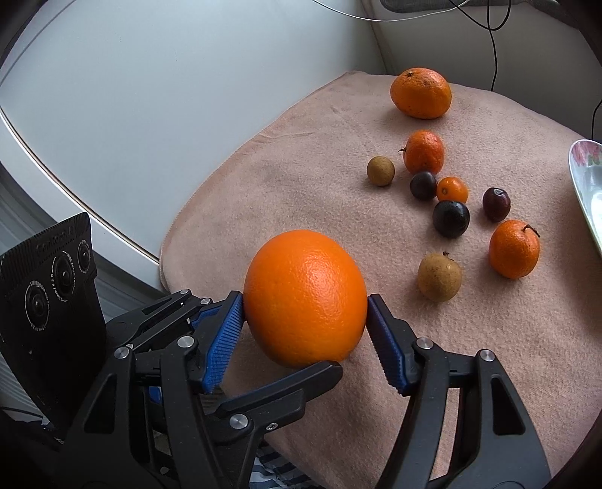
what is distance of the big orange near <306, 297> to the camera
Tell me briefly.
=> The range from the camera to the big orange near <306, 297> is 93 mm.
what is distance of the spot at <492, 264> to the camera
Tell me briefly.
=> The range from the camera to the spot at <492, 264> is 108 mm.
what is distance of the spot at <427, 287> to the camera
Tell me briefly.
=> The range from the camera to the spot at <427, 287> is 114 mm.
